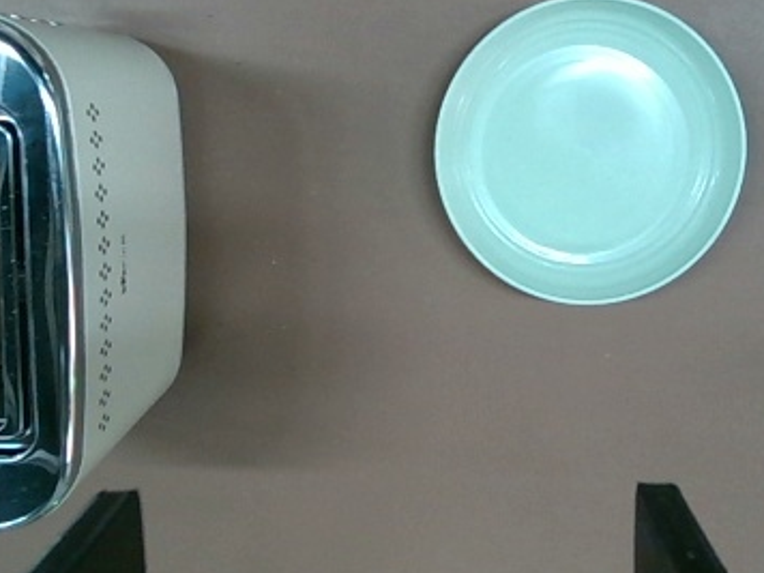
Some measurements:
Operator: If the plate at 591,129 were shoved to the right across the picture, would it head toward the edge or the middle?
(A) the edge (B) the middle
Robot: A
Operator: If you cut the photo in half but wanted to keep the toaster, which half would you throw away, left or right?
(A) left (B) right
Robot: B
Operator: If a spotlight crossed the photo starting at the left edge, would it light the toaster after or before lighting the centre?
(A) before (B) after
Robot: A
